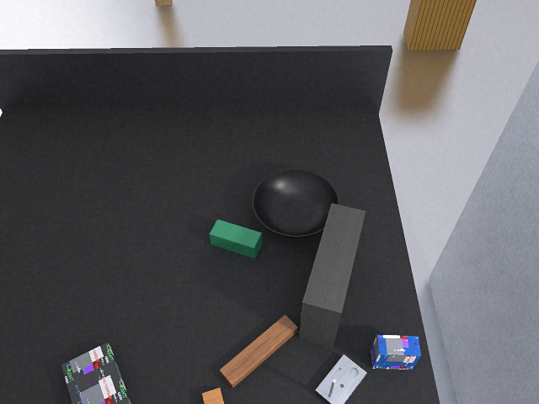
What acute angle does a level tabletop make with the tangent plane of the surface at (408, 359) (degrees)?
90

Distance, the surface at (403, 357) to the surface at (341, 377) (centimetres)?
10.1

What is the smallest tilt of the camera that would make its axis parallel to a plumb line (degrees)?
38

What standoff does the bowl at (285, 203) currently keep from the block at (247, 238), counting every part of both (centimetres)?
1.3

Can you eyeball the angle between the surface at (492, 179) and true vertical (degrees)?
0

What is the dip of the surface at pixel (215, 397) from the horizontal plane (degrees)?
0

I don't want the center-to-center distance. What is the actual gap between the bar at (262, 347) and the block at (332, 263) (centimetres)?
0.5

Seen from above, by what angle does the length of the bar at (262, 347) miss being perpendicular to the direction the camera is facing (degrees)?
42

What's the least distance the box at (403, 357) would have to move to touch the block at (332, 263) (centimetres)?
6.0

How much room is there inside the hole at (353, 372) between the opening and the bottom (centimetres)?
0.5

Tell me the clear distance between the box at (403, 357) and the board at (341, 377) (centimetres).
1.6

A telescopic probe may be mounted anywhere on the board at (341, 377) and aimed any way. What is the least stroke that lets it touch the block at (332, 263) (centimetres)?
2.1

